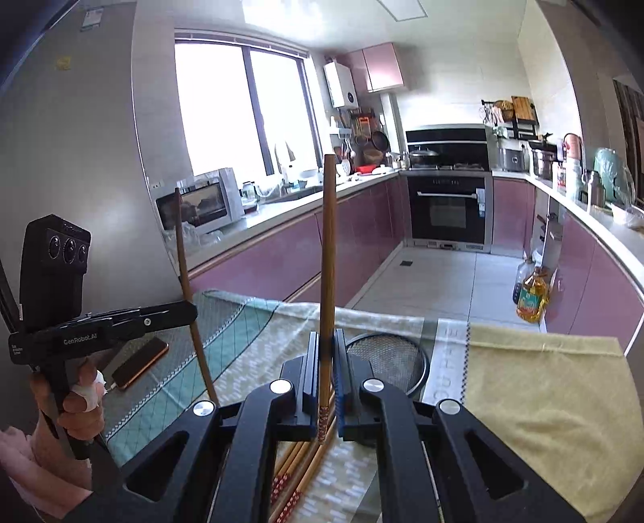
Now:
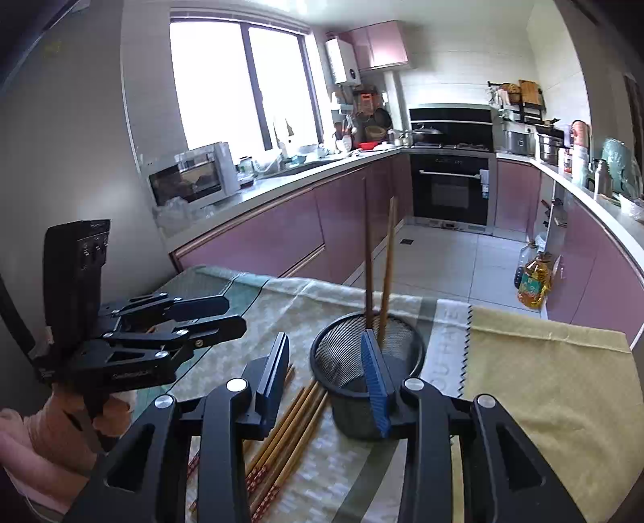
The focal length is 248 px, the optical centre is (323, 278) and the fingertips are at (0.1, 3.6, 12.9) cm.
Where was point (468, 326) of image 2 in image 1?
[467, 342]
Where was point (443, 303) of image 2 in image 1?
[443, 322]
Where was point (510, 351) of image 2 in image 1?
[507, 362]
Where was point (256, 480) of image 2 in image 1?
[278, 487]
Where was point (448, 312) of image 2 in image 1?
[448, 331]
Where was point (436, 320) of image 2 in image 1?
[437, 338]
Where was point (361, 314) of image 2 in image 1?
[369, 335]
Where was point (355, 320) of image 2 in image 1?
[364, 341]
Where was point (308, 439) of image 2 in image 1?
[326, 448]
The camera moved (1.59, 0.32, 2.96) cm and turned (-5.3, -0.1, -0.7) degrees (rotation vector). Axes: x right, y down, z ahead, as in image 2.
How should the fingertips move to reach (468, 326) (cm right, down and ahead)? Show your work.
Match in image 1: (467, 342)
Lens distortion: too large to triangulate
Depth by eye: about 28.2 cm
Right of the camera: about 19.1 cm
Down from the camera: about 6.3 cm
From the fingertips = (right, down, depth) - fingertips = (19.1, 6.3, 28.2) - (0.1, 3.6, 12.9) = (19.0, 2.7, 15.3) cm
Between the fingers? no
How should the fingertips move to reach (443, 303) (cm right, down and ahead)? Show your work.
Match in image 1: (443, 322)
Lens distortion: small
Without the rotation = (443, 322) rotated by (5.3, 0.1, 0.7) degrees = (442, 300)
Disparity in y = 300 - 303 = -3 px, too small to triangulate
Depth by eye: about 32.0 cm
Right of the camera: about 16.9 cm
Down from the camera: about 3.5 cm
From the fingertips = (right, down, depth) - fingertips = (16.9, 3.5, 32.0) - (0.1, 3.6, 12.9) = (16.8, -0.1, 19.1) cm
Between the fingers? no
